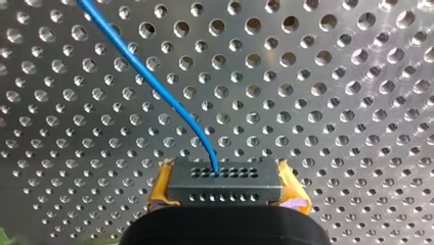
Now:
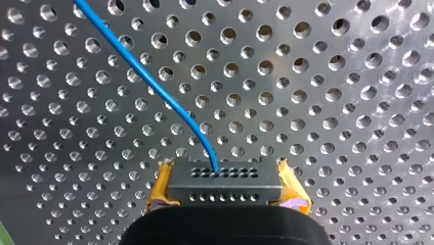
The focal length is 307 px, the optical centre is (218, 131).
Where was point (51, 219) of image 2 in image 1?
[38, 205]
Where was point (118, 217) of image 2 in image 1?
[105, 203]
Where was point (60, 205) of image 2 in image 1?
[47, 191]
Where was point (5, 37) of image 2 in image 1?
out of view
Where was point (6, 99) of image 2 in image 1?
out of view
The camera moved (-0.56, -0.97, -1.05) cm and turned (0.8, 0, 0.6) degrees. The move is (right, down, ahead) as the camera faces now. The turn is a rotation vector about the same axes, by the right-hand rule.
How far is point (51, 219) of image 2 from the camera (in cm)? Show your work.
Same point in image 1: (38, 205)
Lens distortion: small
Corrected for the turn = (38, 205) rotated by (-0.8, 0, -0.6) degrees = (38, 211)
Shift in x = 38 - 51 = -13 px
Pixels from centre = 38 - 218 = -180 px
Depth = (focal length · move right - pixels from centre · move ahead) / shift = (307 · (-0.56) - (-180) · (-1.05)) / (-13) = (-171.92 - 189) / (-13) = -360.92 / (-13) = 27.8 cm
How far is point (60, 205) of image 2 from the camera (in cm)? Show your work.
Same point in image 1: (47, 191)
Lens distortion: small
Corrected for the turn = (47, 191) rotated by (-0.8, 0, -0.6) degrees = (47, 197)
Shift in x = 47 - 60 = -13 px
Pixels from centre = 47 - 218 = -171 px
Depth = (focal length · move right - pixels from centre · move ahead) / shift = (307 · (-0.56) - (-171) · (-1.05)) / (-13) = (-171.92 - 179.55) / (-13) = -351.47 / (-13) = 27.0 cm
